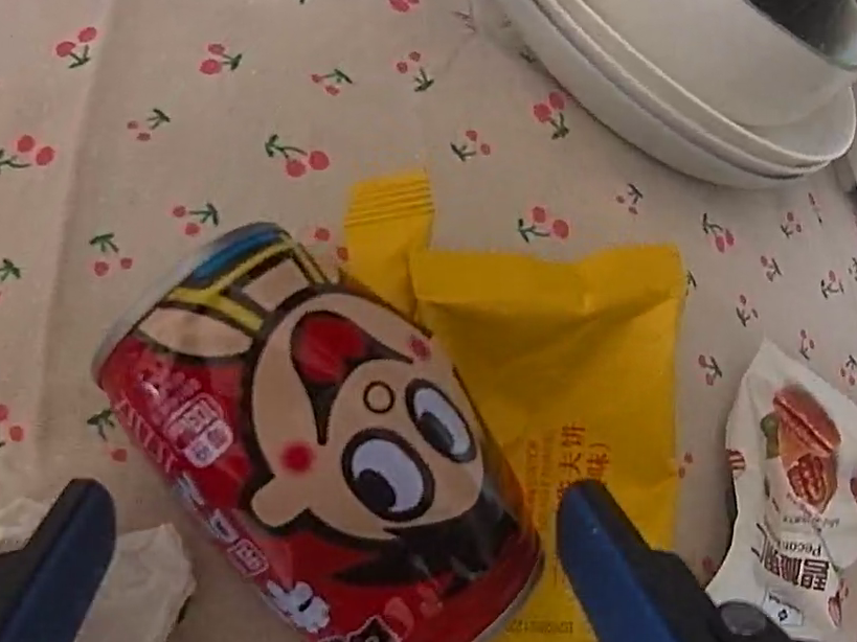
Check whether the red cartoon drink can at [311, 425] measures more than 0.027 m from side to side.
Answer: Yes
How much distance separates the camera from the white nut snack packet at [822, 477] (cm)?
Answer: I'd say 15.8 cm.
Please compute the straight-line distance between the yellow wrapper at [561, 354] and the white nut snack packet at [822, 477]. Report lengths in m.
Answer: Around 0.111 m.
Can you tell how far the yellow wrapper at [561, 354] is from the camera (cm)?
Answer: Approximately 14.7 cm.
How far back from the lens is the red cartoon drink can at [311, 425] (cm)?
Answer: It's about 10.4 cm away.
